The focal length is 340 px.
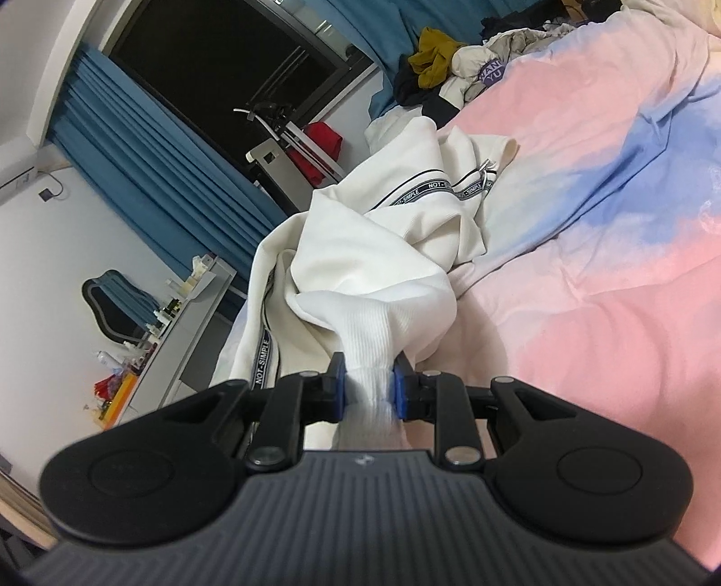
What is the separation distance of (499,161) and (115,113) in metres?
2.246

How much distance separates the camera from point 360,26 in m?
1.183

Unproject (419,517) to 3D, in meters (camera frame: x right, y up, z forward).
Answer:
(0.008, -0.038, 0.044)

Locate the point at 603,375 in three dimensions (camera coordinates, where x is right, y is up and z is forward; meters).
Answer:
(0.148, -0.059, 0.166)

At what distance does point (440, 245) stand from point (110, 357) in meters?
1.671

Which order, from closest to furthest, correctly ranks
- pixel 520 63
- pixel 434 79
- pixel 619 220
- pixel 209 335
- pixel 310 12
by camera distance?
1. pixel 619 220
2. pixel 520 63
3. pixel 434 79
4. pixel 310 12
5. pixel 209 335

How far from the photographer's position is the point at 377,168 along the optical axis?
0.400 m

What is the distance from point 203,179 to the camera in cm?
174.7

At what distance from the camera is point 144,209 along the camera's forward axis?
6.150 ft

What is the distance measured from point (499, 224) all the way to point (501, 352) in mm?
160

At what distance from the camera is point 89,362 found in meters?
1.288

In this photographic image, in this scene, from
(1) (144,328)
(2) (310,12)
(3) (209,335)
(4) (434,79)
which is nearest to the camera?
(4) (434,79)

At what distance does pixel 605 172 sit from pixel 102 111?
2505 millimetres

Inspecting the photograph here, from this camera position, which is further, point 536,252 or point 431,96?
point 431,96

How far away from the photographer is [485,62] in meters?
0.883

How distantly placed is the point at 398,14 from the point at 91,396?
2381mm

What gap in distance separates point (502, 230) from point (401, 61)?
1.306 metres

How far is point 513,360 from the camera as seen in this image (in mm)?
233

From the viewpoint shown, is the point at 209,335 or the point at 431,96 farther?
the point at 209,335

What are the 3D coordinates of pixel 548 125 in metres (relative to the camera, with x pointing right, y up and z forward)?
(0.246, 0.212, 0.372)

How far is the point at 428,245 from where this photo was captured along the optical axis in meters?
0.347

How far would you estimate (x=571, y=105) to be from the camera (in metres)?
0.355

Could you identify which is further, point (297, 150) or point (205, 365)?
point (205, 365)
